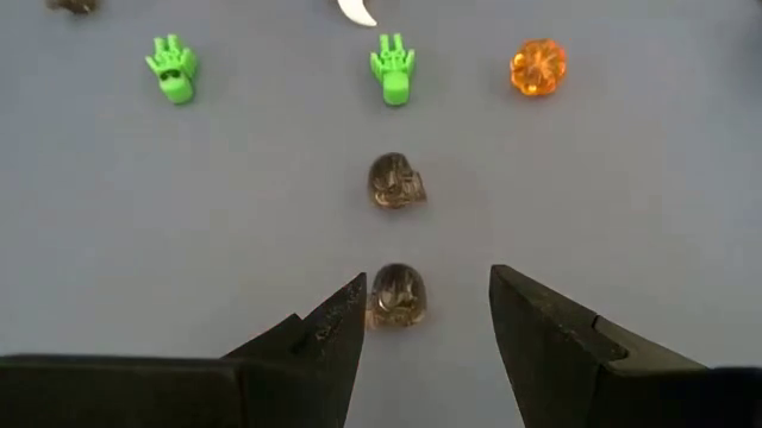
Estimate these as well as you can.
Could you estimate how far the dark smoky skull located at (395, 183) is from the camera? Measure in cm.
14.2 cm.

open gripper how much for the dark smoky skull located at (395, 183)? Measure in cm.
1.9 cm.

